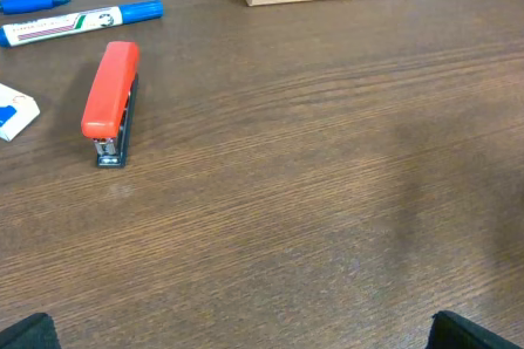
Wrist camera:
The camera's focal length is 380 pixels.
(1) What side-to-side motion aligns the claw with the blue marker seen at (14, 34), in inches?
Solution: 7.3 in left
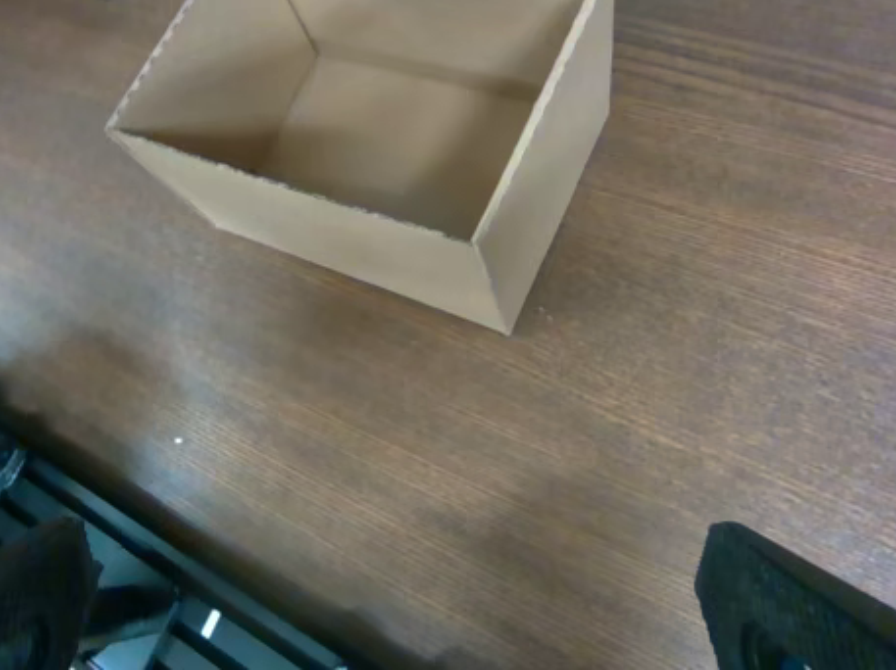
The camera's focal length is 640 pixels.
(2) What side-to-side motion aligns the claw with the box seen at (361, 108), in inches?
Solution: 1.0 in left
